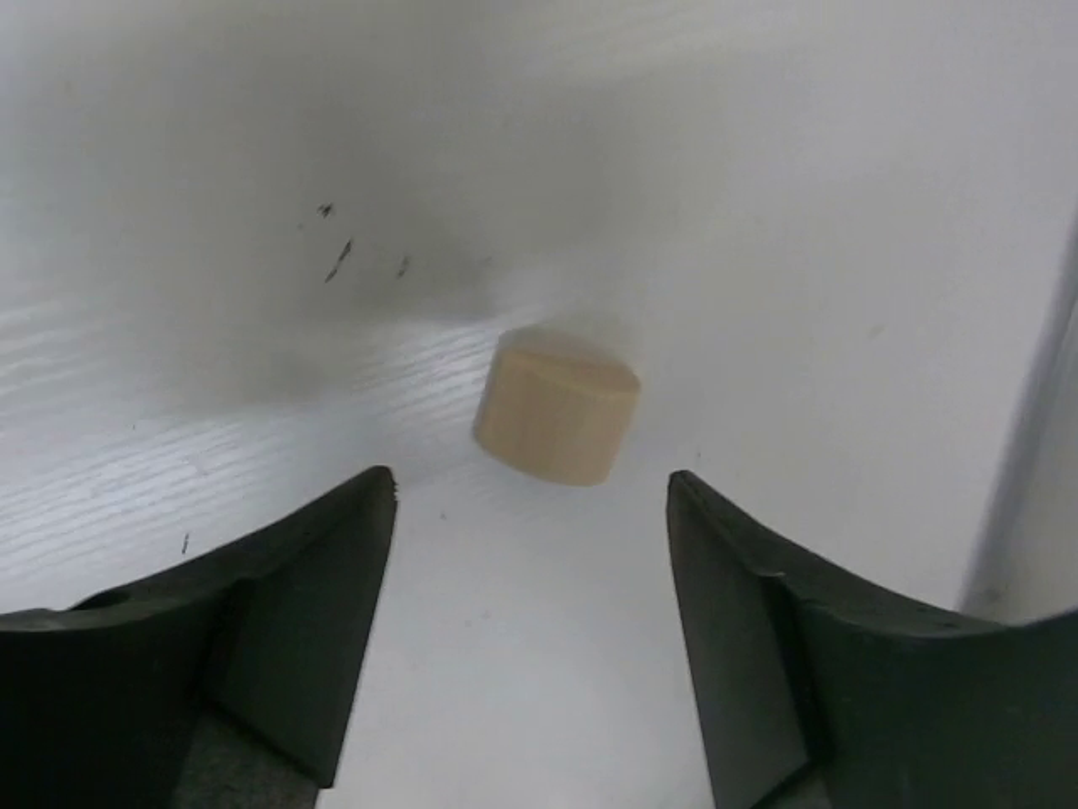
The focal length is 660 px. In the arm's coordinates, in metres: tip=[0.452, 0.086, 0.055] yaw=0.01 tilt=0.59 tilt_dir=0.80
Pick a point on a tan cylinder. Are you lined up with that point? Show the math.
Tan cylinder: at (560, 403)
Where the gripper would land: (470, 409)
Offset right in the image ≈ 0.023 m
Offset up in the image ≈ 0.001 m
Image right, in the arm's axes = (cos(yaw), sin(yaw)) = (cos(0.01), sin(0.01)) = (1.000, 0.010)
Image up, in the arm's axes = (-sin(yaw), cos(yaw)) = (-0.010, 1.000)
Move = offset right × image right + offset up × image up = 0.023 × (1.000, 0.010) + 0.001 × (-0.010, 1.000) = (0.023, 0.001) m
Target = tip + move = (0.452, 0.086) + (0.023, 0.001) = (0.475, 0.087) m
Length of the move = √(0.023² + 0.001²) = 0.023 m
Lined up (within 0.02 m)? 0.023 ≥ 0.02, so no
